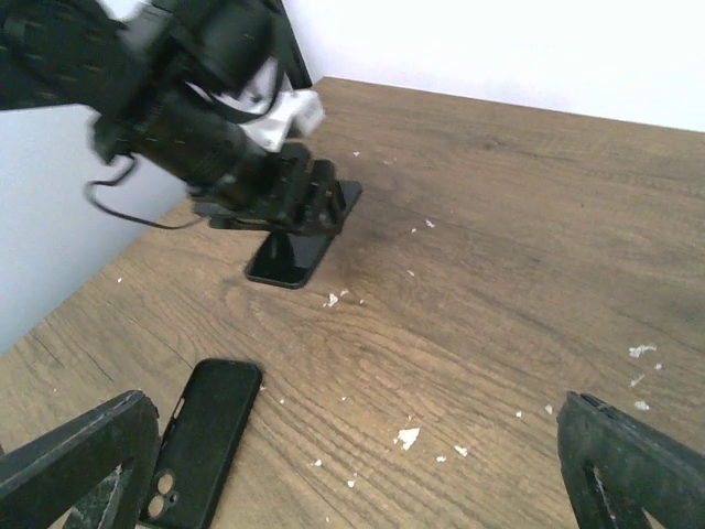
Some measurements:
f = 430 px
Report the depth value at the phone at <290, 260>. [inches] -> 16.4 in.
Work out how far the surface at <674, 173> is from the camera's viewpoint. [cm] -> 43.6 cm.
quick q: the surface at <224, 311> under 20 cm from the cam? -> No.
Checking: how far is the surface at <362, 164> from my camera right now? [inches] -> 23.2 in.
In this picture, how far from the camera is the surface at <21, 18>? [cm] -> 18.8 cm.
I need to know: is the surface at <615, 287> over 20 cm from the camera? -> Yes.
